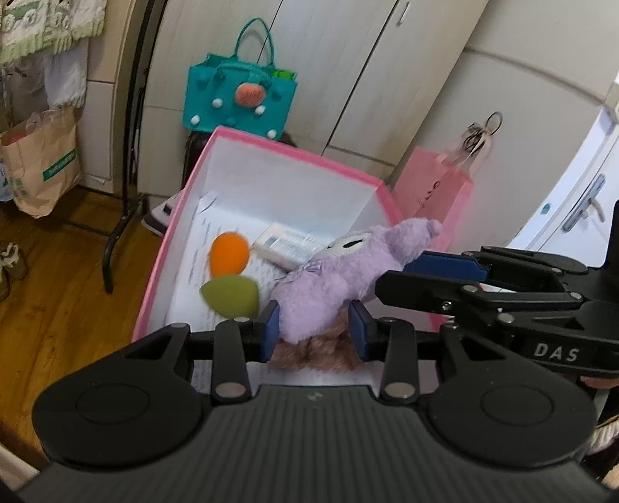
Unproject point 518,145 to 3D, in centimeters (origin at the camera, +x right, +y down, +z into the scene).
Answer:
(60.3, -27.7, 65.8)

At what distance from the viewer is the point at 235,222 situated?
0.34 metres

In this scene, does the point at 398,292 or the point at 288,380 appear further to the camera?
the point at 288,380

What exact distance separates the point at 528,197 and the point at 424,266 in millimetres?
689

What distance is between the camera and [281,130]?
807 mm

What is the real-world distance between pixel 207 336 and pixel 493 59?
1.19m

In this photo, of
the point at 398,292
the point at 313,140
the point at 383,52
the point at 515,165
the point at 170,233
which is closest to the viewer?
the point at 398,292

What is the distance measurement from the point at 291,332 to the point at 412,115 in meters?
1.14

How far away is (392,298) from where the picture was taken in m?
0.14

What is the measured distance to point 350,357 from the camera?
237 mm

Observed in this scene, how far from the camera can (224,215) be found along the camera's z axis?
0.34m

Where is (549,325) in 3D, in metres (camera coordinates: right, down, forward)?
(0.088, 0.032, 0.077)

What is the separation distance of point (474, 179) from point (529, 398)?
3.046 ft

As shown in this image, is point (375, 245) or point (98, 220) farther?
point (98, 220)

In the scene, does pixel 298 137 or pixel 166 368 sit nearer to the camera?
pixel 166 368

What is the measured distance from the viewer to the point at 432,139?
41.29 inches

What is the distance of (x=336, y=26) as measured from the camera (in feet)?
2.48

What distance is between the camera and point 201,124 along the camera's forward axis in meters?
0.73

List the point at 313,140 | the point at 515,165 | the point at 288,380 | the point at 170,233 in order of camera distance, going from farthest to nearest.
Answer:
the point at 313,140 > the point at 515,165 > the point at 288,380 > the point at 170,233

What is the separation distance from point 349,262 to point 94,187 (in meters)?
1.38

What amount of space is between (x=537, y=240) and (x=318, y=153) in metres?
0.84

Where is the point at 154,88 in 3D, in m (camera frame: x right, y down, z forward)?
(-0.530, -0.505, 0.763)

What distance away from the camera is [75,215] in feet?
3.06
